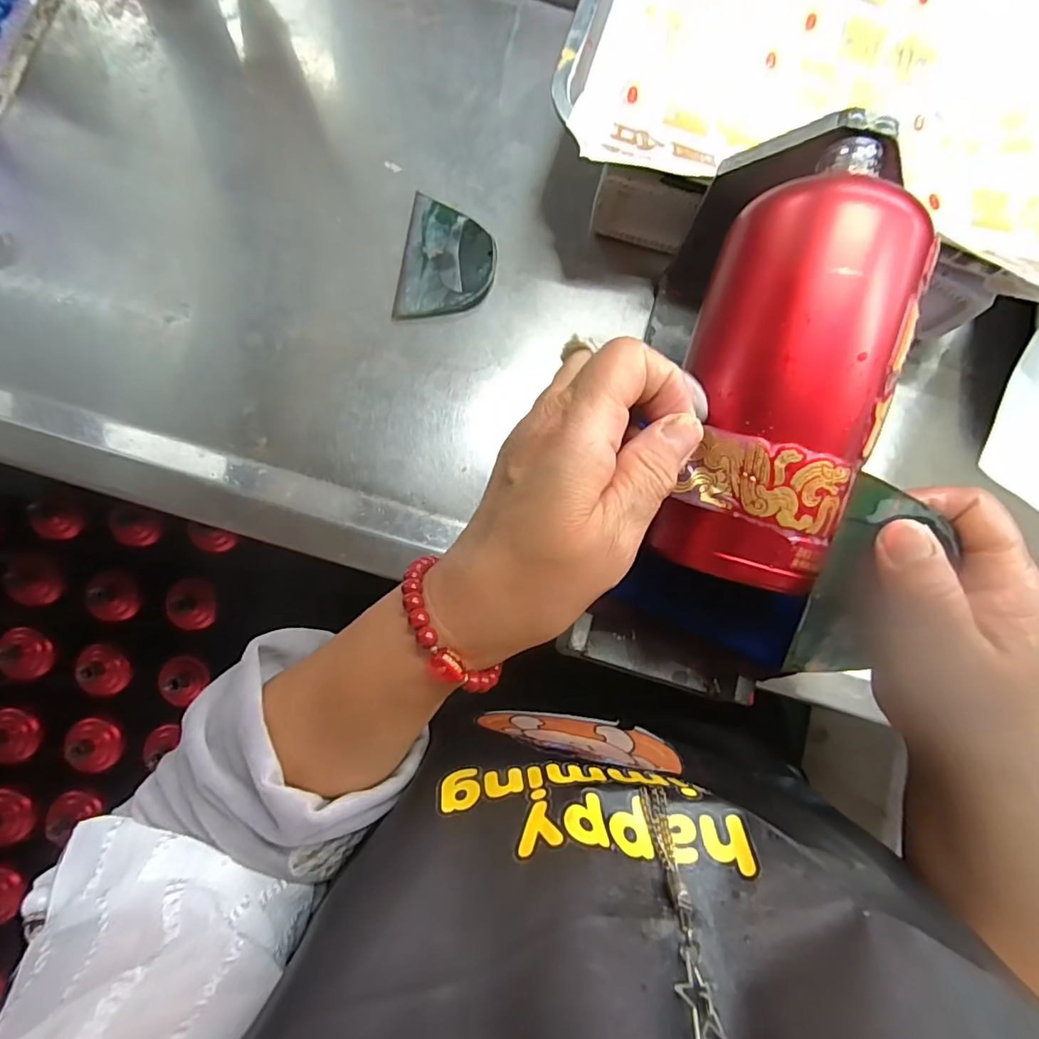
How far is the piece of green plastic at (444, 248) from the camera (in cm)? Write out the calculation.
Endpoints: (419, 191), (419, 319)
True size ≈ 8.3 cm
Apparent size = 319 − 191 = 128 px
Focal length ≈ 510 px
Distance = focal length × true size ÷ apparent size = 510 × 8.3 ÷ 128 = 33.1 cm
